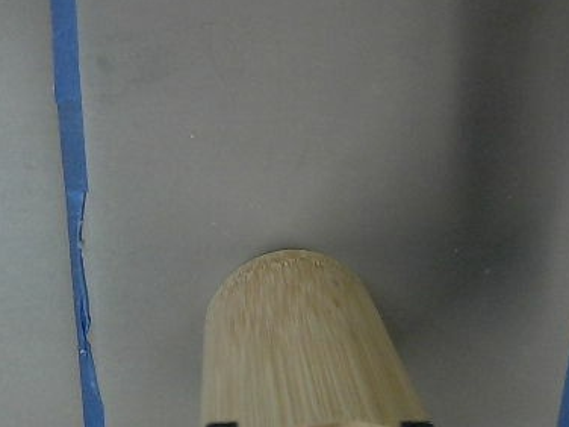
- Give me the depth of the surface at <65, 339>.
- approx. 32.3 cm
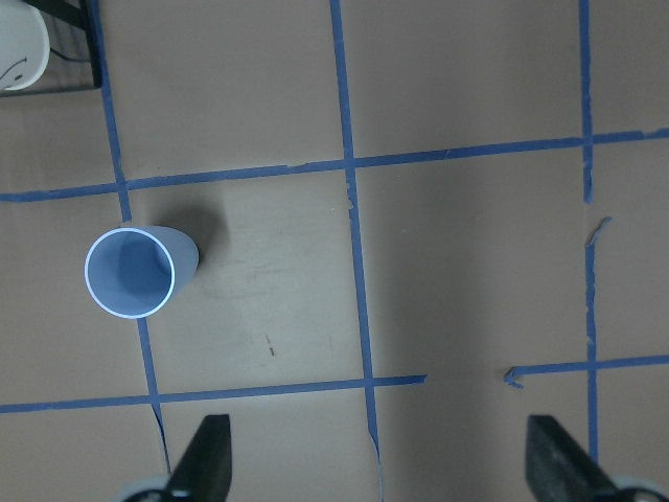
- Give me the depth of the surface at <356, 269>.
- approx. 51.3 cm
